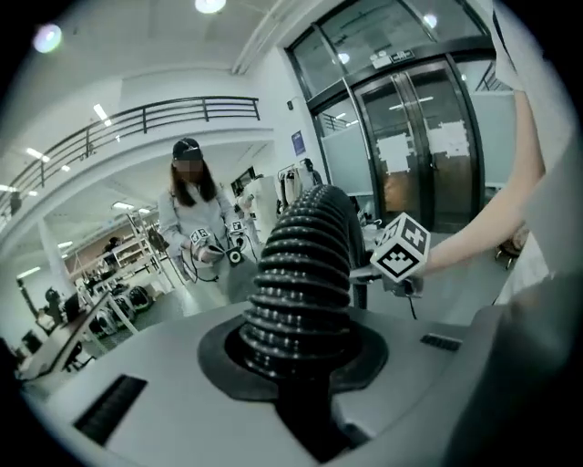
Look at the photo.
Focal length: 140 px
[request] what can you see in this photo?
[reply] a black ribbed tube, a woman in a cap, someone's arm, a cube with black and white markers, glass doors, a balcony railing, hanging clothes and a work table.
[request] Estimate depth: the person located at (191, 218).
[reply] 2.4 ft
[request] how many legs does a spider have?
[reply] a spider has eight legs.
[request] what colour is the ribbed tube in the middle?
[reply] black
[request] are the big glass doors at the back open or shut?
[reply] the glass doors look shut.
